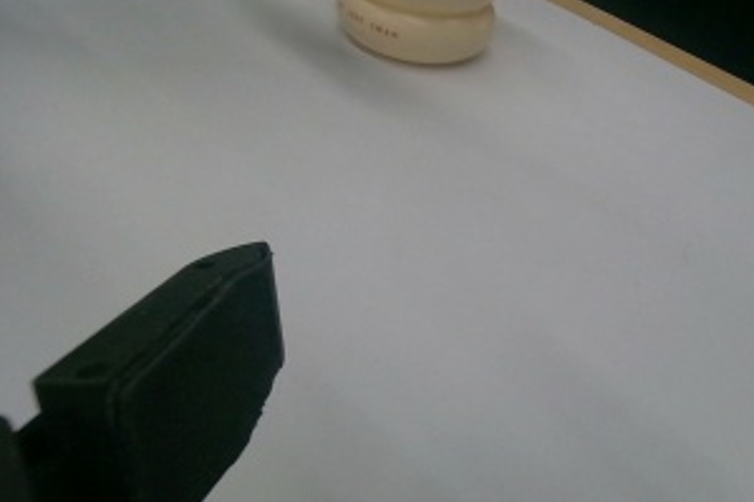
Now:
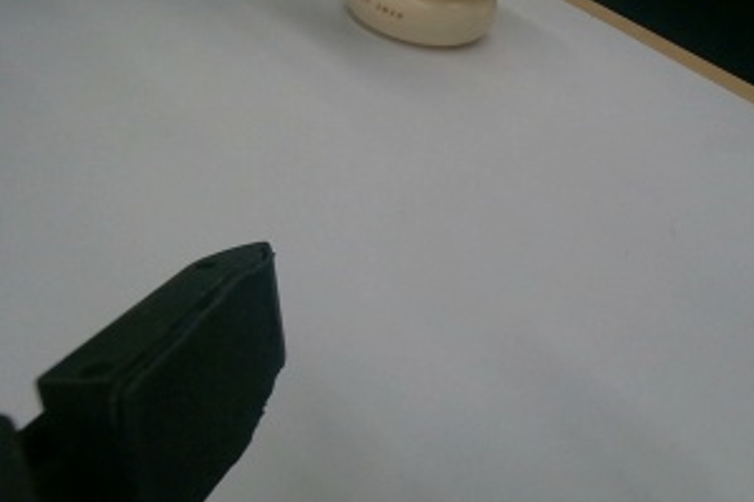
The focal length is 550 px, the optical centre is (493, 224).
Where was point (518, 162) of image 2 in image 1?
[520, 184]
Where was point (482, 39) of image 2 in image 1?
[481, 54]
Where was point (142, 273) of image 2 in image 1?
hidden
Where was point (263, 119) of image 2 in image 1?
[254, 150]
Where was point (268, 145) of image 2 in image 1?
[259, 177]
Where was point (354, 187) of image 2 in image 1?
[348, 220]
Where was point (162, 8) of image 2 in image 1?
[152, 36]
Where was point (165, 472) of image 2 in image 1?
on the gripper
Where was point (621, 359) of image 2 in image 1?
[633, 398]
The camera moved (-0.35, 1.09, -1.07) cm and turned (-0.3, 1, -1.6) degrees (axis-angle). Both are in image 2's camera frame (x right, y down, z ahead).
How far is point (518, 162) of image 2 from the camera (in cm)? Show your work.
In image 1: (520, 184)
Lens distortion: small
With the camera's turn undone = (520, 184) rotated by (0.3, -1, 1.6) degrees = (512, 182)
Shift in y = 182 - 162 = 20 px
Pixels from centre = 182 - 224 = -42 px
Depth = (focal length × move down - pixels from centre × move ahead) / shift = (550 × 1.09 - (-42) × (-1.07)) / 20 = (599.5 - 44.94) / 20 = 554.56 / 20 = 27.7 cm
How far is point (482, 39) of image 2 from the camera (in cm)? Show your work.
In image 1: (481, 54)
Lens distortion: small
With the camera's turn undone = (481, 54) rotated by (0.3, -1, 1.6) degrees = (476, 50)
Shift in y = 50 - 39 = 11 px
Pixels from centre = 50 - 224 = -174 px
Depth = (focal length × move down - pixels from centre × move ahead) / shift = (550 × 1.09 - (-174) × (-1.07)) / 11 = (599.5 - 186.18) / 11 = 413.32 / 11 = 37.6 cm
